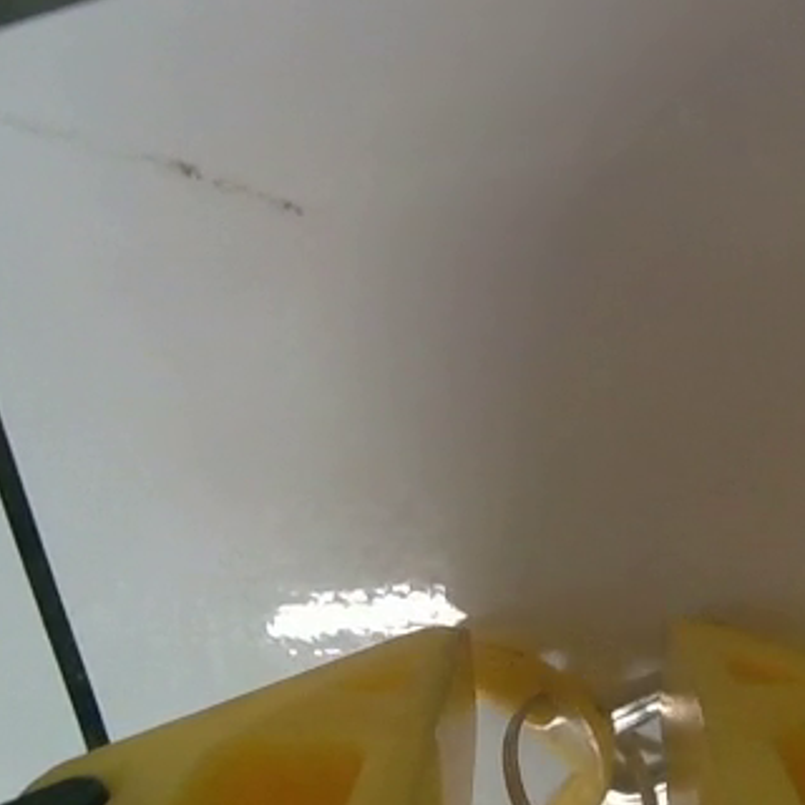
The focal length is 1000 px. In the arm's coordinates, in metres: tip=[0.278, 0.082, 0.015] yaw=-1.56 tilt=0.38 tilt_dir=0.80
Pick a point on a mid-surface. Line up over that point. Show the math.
Mid-surface: at (436, 257)
Spot straight below the gripper: (583, 641)
Gap right in the image ≈ -0.013 m
Gap up in the image ≈ 0.039 m
Image right, in the arm's axes = (cos(yaw), sin(yaw)) = (cos(-1.56), sin(-1.56)) = (0.011, -1.000)
Image up, in the arm's axes = (-sin(yaw), cos(yaw)) = (1.000, 0.011)
Move = gap right × image right + gap up × image up = -0.013 × (0.011, -1.000) + 0.039 × (1.000, 0.011) = (0.039, 0.013) m
Target = tip + move = (0.278, 0.082) + (0.039, 0.013) = (0.317, 0.095) m
Length of the move = √(0.039² + 0.013²) = 0.041 m
Lined up to begin with (within 0.02 m)? 0.041 ≥ 0.02, so no
